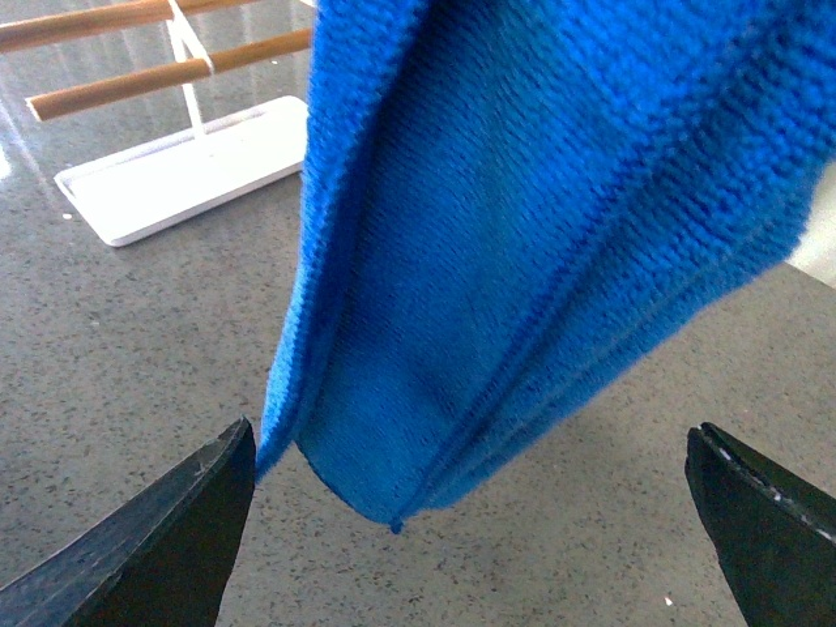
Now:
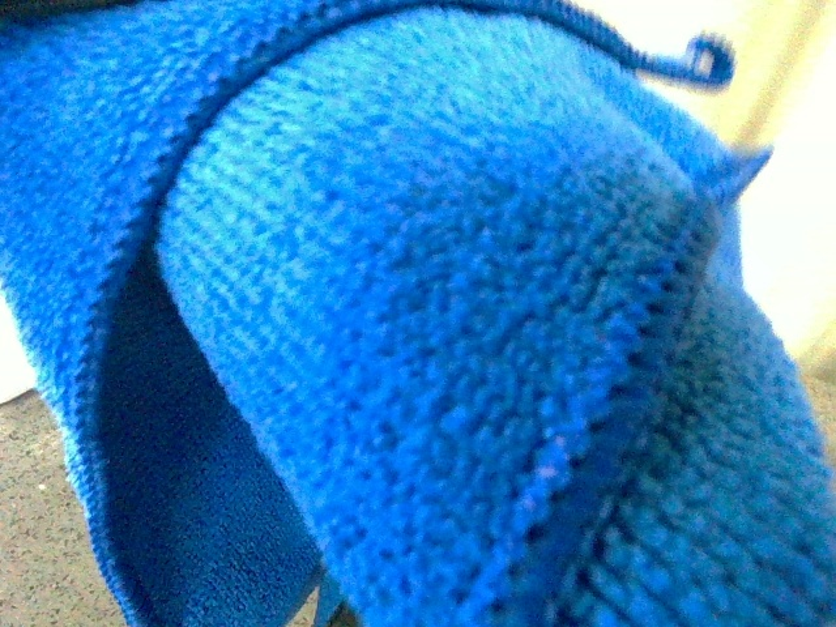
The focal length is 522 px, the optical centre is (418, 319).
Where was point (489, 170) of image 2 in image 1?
out of view
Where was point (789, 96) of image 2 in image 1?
out of view
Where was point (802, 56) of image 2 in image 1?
out of view
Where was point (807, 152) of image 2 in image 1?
out of view
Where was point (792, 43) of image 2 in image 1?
out of view
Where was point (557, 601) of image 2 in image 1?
on the gripper
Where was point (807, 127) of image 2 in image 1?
out of view
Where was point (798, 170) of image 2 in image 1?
out of view
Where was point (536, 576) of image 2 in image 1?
on the gripper
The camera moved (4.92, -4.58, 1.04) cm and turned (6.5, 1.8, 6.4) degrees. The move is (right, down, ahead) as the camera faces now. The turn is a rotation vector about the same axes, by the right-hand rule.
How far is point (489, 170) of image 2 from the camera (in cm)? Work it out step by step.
Match in image 1: out of view, so can't triangulate
Depth ≈ 6.4 cm
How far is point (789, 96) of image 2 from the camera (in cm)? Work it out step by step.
Match in image 1: out of view, so can't triangulate
Depth ≈ 39.1 cm
